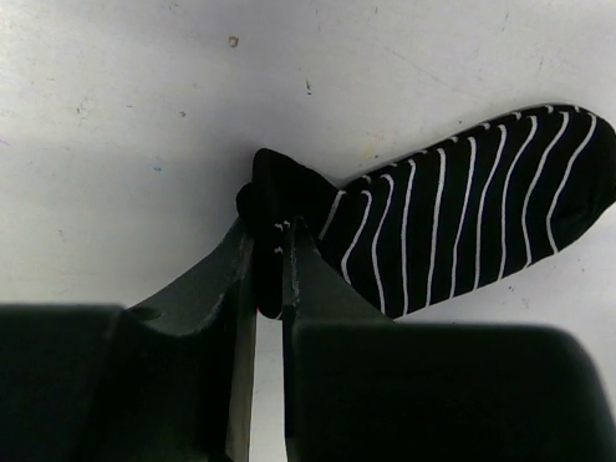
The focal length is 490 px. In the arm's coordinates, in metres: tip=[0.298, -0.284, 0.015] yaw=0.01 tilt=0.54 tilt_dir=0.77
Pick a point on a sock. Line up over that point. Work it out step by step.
Sock: at (461, 214)
Going straight down, the gripper lands at: (267, 214)
Error right in the picture ≈ 0.070 m
Error up in the picture ≈ -0.012 m
Picture right, in the arm's axes = (cos(yaw), sin(yaw)) = (cos(0.01), sin(0.01)) = (1.000, 0.010)
Picture up, in the arm's axes = (-sin(yaw), cos(yaw)) = (-0.010, 1.000)
Move = error right * picture right + error up * picture up = 0.070 * (1.000, 0.010) + (-0.012) * (-0.010, 1.000) = (0.070, -0.011) m
New position = tip + move = (0.298, -0.284) + (0.070, -0.011) = (0.368, -0.295) m
Distance to move = sqrt(0.070^2 + (-0.011)^2) = 0.071 m
Already lined up (within 0.02 m)? 0.071 >= 0.02, so no
